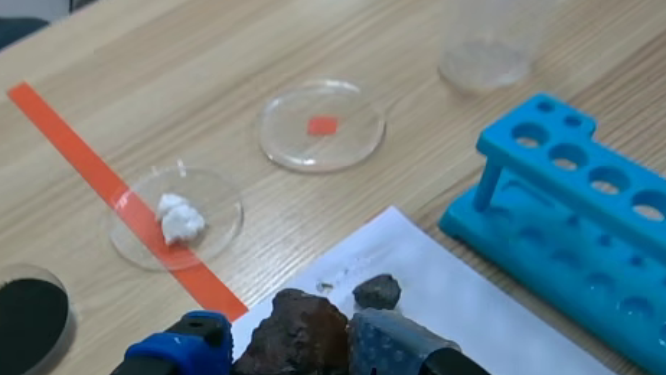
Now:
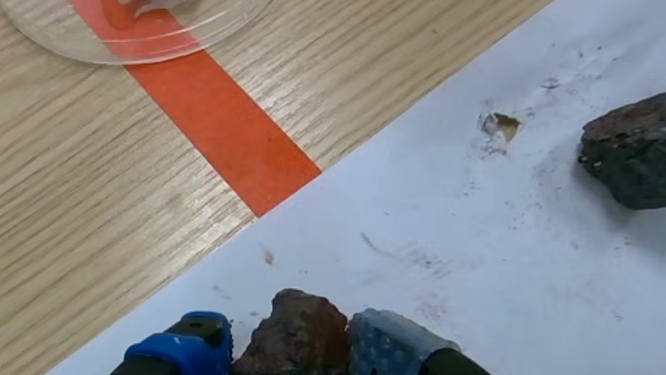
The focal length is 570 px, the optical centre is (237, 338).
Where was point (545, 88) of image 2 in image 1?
[344, 272]
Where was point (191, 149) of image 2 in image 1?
[195, 304]
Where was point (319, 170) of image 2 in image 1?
[248, 310]
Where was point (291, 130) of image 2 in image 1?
[237, 295]
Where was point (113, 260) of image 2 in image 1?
hidden
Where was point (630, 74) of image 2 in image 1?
[378, 266]
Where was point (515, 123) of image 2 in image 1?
[329, 288]
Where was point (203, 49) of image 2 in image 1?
[202, 262]
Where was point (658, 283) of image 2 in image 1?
hidden
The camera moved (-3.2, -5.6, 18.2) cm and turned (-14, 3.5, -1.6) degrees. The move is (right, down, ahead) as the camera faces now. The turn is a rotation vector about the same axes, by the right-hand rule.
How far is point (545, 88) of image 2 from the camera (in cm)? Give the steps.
Same point in image 1: (344, 272)
Lens distortion: small
Without the rotation = (344, 272) rotated by (14, -3.5, 1.6) degrees = (317, 128)
Shift in x = 317 - 545 = -228 px
Pixels from centre = 317 - 237 = 80 px
Depth = (focal length * move right - pixels from centre * move ahead) / shift = (570 * (-3.2) - 80 * 18.2) / (-228) = (-1824 - 1456) / (-228) = -3280 / (-228) = 14.4 cm
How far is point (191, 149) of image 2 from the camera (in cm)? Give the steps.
Same point in image 1: (195, 304)
Lens distortion: small
Without the rotation = (195, 304) rotated by (14, -3.5, 1.6) degrees = (160, 157)
Shift in x = 160 - 191 = -31 px
Pixels from centre = 160 - 237 = -77 px
Depth = (focal length * move right - pixels from centre * move ahead) / shift = (570 * (-3.2) - (-77) * 18.2) / (-31) = (-1824 - (-1401.4)) / (-31) = -422.6 / (-31) = 13.6 cm
